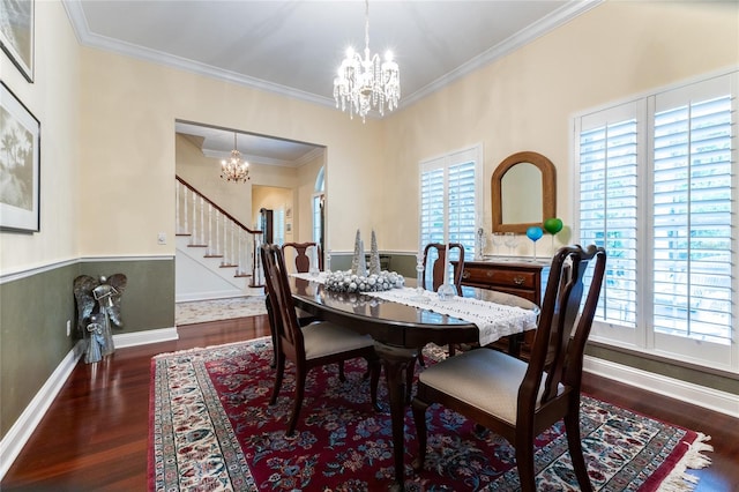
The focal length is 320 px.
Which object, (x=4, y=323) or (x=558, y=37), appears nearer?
(x=4, y=323)

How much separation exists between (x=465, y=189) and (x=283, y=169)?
5.52 metres

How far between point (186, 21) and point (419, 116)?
281 centimetres

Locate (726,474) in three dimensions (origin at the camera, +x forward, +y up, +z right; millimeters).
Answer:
(1467, -1030, 1614)

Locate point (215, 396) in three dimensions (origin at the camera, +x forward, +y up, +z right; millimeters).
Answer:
(2199, -1020, -1044)

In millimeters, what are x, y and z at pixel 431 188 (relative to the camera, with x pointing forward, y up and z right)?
(4254, 748, 809)

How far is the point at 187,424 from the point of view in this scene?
186 centimetres

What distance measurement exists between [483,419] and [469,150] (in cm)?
312

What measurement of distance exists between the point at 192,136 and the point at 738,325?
7.83 m

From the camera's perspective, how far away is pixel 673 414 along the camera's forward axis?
78.6 inches

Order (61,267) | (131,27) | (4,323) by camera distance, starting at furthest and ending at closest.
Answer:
(131,27) → (61,267) → (4,323)

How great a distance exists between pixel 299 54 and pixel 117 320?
10.5ft

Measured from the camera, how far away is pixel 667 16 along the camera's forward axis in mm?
2268

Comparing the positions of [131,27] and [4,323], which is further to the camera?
[131,27]

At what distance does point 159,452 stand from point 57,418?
2.85 ft

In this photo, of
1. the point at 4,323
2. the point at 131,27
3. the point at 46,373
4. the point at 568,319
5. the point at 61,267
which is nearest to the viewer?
the point at 568,319

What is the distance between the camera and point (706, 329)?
2.06m

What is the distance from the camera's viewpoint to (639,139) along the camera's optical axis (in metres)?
2.39

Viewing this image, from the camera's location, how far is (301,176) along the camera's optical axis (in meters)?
7.98

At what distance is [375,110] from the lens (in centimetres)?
495

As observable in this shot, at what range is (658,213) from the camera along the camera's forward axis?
228cm

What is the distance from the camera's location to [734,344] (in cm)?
197

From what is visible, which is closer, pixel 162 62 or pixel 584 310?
pixel 584 310
